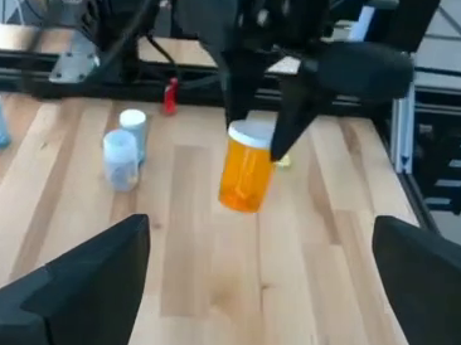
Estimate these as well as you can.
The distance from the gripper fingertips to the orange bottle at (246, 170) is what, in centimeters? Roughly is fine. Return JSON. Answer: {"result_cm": 20}
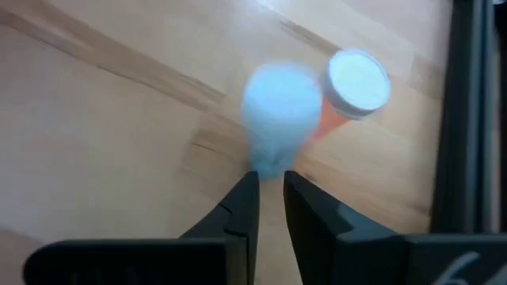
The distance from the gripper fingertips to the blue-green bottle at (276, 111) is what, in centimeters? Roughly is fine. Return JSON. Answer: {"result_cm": 4}
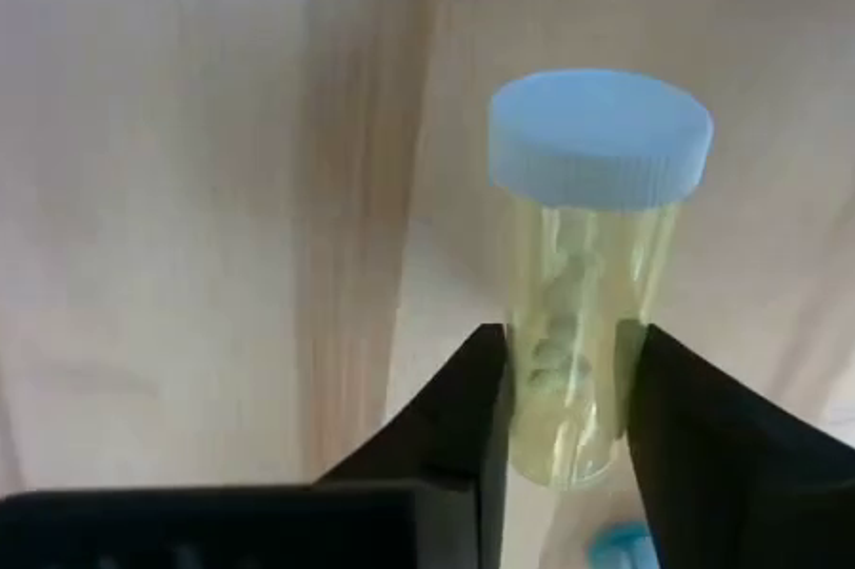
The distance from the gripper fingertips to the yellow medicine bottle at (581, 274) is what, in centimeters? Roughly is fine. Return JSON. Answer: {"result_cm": 2}
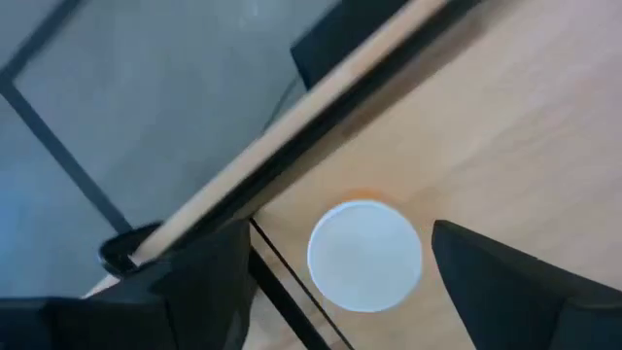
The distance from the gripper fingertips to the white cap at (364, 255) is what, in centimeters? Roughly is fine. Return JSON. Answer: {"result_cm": 2}
